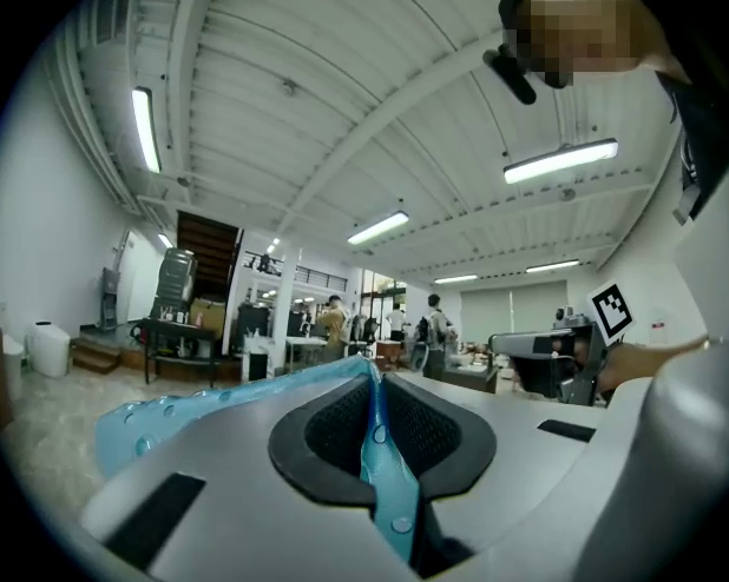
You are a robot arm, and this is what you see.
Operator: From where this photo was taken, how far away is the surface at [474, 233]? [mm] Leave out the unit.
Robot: 2848
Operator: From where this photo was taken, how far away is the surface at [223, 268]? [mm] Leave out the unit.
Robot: 3537
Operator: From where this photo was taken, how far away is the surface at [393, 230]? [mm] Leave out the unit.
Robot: 3149
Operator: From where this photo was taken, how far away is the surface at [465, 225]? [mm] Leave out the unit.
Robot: 2361
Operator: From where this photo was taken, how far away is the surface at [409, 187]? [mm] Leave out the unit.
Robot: 2062
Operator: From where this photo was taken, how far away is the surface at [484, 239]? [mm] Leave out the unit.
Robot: 2992
